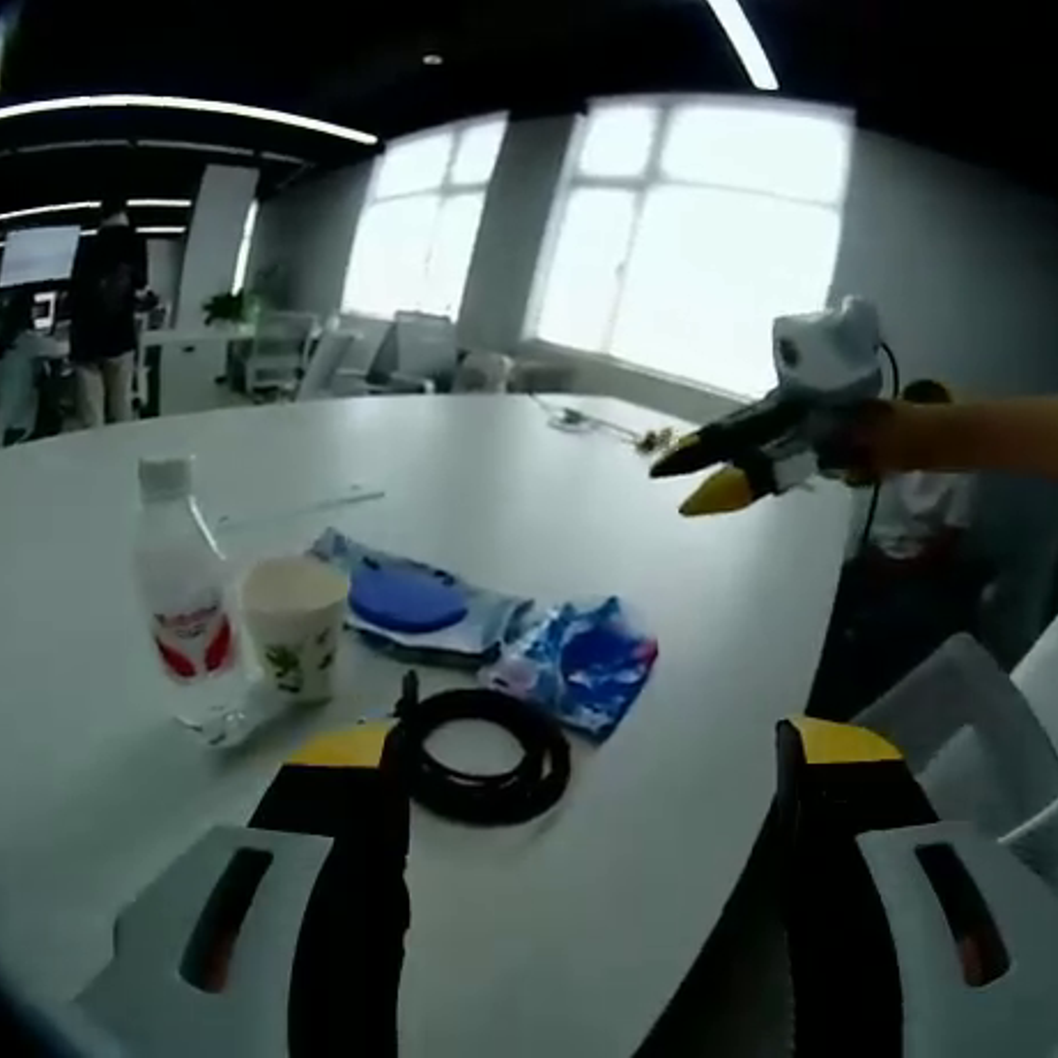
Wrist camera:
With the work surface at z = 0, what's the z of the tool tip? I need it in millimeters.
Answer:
Approximately 158 mm
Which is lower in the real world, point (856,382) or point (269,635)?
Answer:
Point (269,635)
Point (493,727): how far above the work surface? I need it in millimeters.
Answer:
Approximately 0 mm
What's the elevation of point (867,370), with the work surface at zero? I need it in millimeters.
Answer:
Approximately 283 mm
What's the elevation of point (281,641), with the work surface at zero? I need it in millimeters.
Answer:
Approximately 59 mm
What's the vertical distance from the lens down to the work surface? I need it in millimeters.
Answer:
Approximately 249 mm
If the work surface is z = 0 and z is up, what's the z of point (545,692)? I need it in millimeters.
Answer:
Approximately 25 mm
